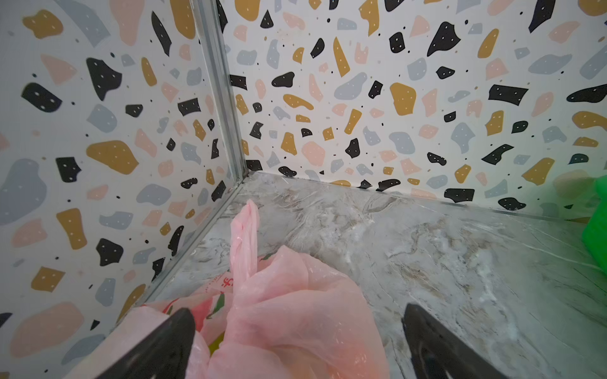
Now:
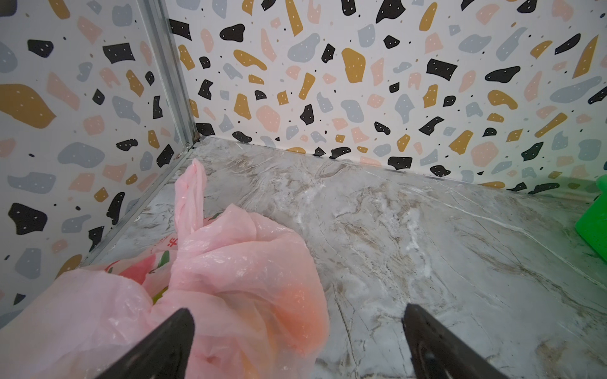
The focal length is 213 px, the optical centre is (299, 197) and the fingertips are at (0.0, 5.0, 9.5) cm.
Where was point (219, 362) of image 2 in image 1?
out of view
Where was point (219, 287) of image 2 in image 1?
[273, 340]
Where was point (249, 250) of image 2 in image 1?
[305, 300]
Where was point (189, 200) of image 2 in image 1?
[245, 242]
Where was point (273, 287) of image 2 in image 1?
[330, 345]
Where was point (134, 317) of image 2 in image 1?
[193, 370]
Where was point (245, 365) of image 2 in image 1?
out of view
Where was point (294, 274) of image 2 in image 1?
[352, 331]
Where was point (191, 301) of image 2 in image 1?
[247, 357]
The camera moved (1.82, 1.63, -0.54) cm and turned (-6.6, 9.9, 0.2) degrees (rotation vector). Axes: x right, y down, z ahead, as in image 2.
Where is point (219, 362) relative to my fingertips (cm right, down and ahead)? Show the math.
Same point in image 1: out of view, so can't triangulate
Estimated depth ≈ 16.3 cm
Right of the camera ≈ -6.2 cm
Down from the camera ≈ 11.8 cm
From the fingertips = (right, down, depth) - fingertips = (-6.2, 11.8, 16.3) - (0.0, 5.0, 9.5) = (-6.2, 6.8, 6.8) cm
Between the fingers? no
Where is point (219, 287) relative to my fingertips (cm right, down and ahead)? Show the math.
Same point in image 1: (273, 340)
Lens distortion: small, but non-square pixels can throw off triangulation
Estimated depth ≈ 18.6 cm
Right of the camera ≈ -7.1 cm
Down from the camera ≈ 7.4 cm
From the fingertips = (right, down, depth) - fingertips = (-7.1, 7.4, 18.6) - (0.0, 5.0, 9.5) = (-7.1, 2.4, 9.1) cm
Between the fingers? no
